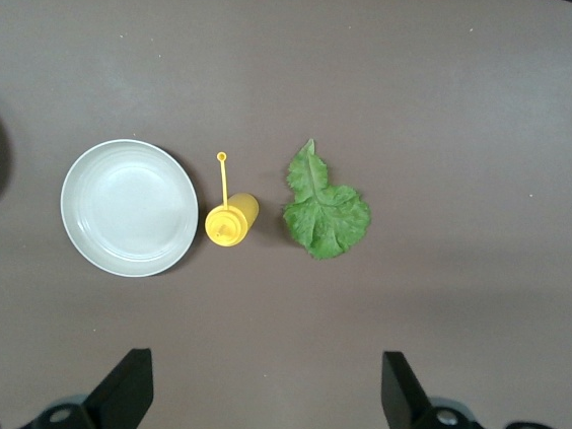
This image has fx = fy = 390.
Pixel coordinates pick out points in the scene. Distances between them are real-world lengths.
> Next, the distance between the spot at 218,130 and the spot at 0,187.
Approx. 34.1 centimeters.
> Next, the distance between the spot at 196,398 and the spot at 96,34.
Approx. 56.8 centimeters.
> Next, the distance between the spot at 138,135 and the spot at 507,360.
Approx. 66.2 centimeters.
